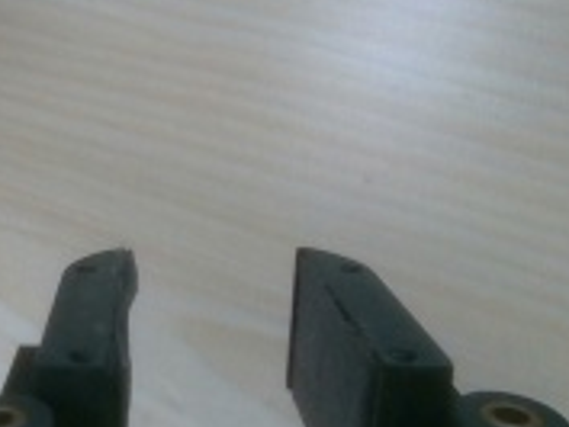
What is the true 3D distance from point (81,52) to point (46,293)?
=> About 9.9 centimetres
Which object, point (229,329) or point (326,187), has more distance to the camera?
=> Point (326,187)
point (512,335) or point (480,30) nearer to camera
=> Point (512,335)
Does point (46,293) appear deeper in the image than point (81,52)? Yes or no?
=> No
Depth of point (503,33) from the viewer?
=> About 24.5 centimetres
